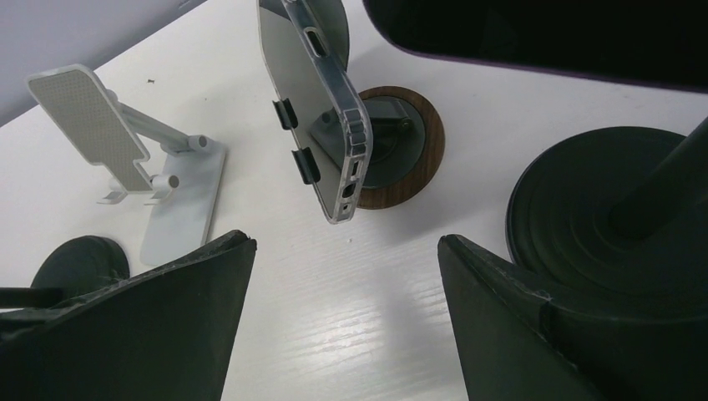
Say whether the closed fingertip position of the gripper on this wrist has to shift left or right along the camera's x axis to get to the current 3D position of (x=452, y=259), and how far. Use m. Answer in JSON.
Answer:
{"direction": "right", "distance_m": 0.040}

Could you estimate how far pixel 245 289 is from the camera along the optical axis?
0.140m

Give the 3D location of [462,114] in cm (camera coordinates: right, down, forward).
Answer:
(7.6, -5.8, 24.7)

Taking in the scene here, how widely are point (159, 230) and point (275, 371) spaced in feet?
0.517

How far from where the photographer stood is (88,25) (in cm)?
40.8

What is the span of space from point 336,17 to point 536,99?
15.3cm

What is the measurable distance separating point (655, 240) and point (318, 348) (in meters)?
0.194

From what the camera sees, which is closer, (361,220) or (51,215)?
(361,220)

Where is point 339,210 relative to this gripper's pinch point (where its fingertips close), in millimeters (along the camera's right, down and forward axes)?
(-3, -13, 18)

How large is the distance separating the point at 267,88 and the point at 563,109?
0.766 ft

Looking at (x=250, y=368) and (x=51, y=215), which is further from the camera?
(x=51, y=215)

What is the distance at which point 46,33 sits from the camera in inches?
15.94

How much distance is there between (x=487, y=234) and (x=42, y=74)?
0.949 ft

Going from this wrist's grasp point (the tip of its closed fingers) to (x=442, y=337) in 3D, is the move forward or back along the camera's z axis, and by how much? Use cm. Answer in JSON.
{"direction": "forward", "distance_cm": 5.8}

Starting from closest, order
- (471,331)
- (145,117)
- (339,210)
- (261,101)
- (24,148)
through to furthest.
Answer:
(471,331) → (339,210) → (145,117) → (261,101) → (24,148)

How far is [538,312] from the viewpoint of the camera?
0.074 meters

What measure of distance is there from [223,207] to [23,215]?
0.277 m

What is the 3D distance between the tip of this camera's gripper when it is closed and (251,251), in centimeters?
3.9

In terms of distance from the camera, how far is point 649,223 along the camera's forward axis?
0.525ft

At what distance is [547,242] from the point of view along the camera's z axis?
19.0cm

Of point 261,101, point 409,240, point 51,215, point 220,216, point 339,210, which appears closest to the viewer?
point 339,210

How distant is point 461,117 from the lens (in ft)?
0.808

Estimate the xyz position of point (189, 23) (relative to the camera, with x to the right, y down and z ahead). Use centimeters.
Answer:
(-17.9, -19.4, 39.5)

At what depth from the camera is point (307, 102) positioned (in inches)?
6.88

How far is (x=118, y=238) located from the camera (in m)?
0.329

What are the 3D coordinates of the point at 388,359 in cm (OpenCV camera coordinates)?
(2.2, 9.6, 21.4)

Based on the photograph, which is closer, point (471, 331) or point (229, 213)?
point (471, 331)
